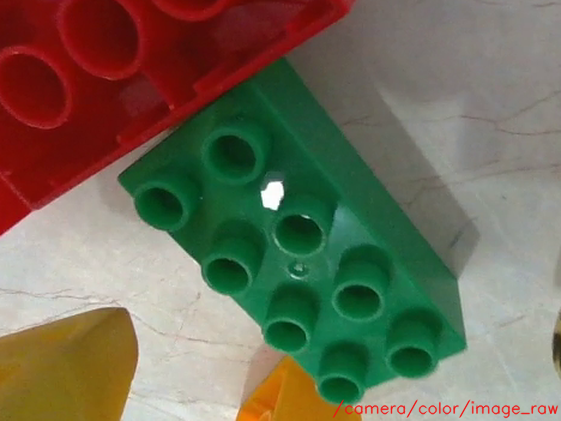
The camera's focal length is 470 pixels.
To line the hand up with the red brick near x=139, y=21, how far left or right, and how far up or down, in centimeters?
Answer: Left: 2.9 cm, up: 6.0 cm
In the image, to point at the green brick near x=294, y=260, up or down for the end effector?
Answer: Up
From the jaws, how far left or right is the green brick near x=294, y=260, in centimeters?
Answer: Left: 0.9 cm
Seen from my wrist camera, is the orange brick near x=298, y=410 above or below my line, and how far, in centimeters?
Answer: Down: 2.6 cm
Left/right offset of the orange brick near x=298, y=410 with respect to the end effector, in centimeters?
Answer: Left: 1.0 cm
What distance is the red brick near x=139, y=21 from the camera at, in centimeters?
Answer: 6.5 cm
